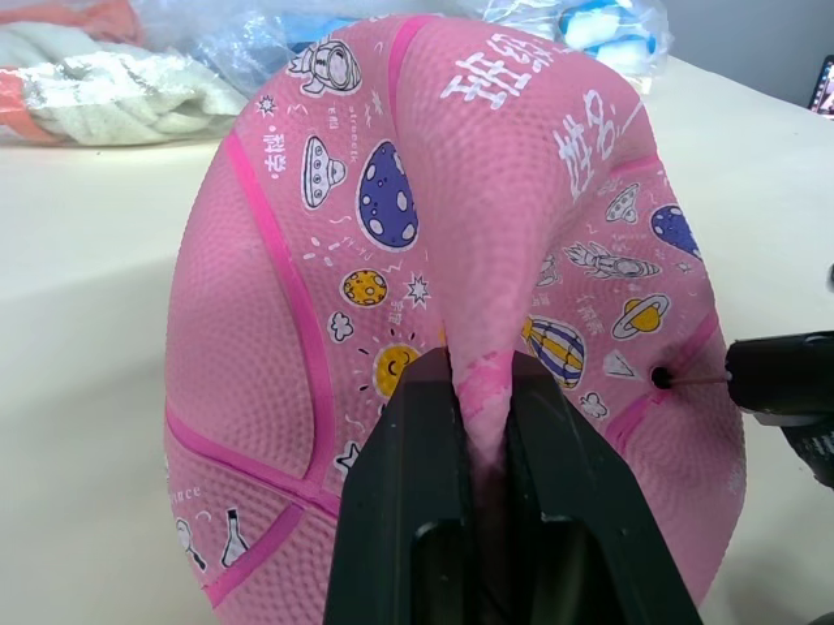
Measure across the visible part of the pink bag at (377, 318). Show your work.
Actual size ~ 14.4 cm
Endpoints: (169, 331), (713, 299)
Size in the image = sqrt((713 - 169)**2 + (331 - 299)**2) = 545 px
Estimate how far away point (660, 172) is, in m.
0.147
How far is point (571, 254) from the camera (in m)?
0.142
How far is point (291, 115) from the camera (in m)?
0.125
